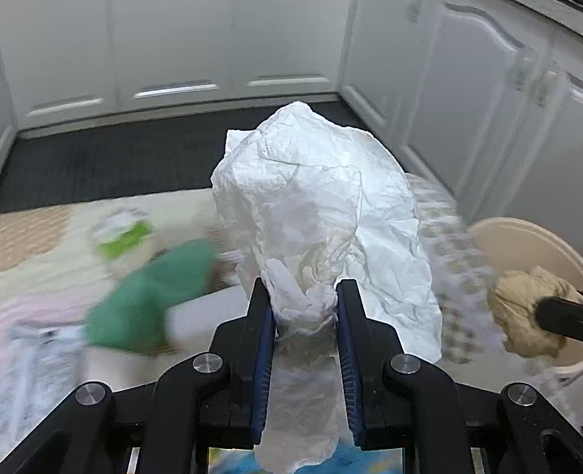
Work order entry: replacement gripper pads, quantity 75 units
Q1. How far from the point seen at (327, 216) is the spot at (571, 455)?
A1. 9.5 cm

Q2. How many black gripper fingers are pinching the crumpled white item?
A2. Two fingers

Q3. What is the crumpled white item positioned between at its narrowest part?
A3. The two black gripper fingers

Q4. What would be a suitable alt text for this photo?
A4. A black gripper holds a crumpled white sheet above a cluttered surface in front of white panelled doors.

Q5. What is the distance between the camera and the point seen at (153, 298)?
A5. 26.9 cm

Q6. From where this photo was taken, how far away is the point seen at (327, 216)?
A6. 12.0 cm

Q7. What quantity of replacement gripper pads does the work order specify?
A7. The work order specifies 75 units.

